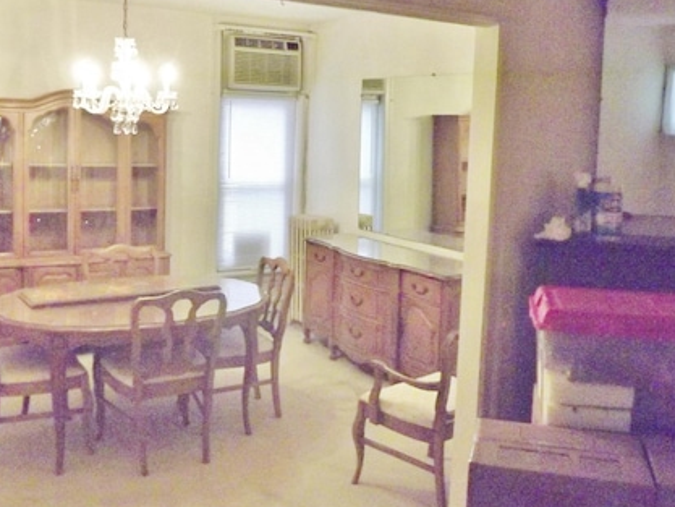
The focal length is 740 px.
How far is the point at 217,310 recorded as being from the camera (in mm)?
3810

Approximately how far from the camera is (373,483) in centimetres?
351

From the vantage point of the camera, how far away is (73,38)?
509cm

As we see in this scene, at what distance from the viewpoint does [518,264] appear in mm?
2625

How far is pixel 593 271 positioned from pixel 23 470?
8.83ft

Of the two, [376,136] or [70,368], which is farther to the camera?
[376,136]

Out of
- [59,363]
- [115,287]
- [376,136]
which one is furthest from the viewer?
[376,136]

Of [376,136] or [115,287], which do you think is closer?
[115,287]

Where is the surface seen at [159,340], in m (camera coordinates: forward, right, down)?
(3.80, -0.92, 0.45)

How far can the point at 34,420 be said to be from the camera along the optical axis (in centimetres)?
387

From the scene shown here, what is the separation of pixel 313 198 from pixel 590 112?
12.1ft

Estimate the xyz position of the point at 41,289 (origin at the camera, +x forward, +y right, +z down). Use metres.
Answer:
(4.16, -1.69, 0.20)

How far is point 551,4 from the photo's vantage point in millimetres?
2549

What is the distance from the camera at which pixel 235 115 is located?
5.84 m

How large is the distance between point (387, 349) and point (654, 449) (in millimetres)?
3144

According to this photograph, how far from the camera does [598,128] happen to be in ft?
8.66

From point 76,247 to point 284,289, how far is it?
1.67 metres

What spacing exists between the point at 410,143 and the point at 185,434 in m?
2.45

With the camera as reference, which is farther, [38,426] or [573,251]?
[38,426]

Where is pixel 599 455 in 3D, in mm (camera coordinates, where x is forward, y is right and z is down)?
(1412, 482, 372)

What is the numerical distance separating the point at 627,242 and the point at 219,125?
393cm

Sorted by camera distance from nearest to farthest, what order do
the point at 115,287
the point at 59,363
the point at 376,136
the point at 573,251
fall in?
the point at 573,251
the point at 59,363
the point at 115,287
the point at 376,136

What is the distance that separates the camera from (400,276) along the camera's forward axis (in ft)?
14.5
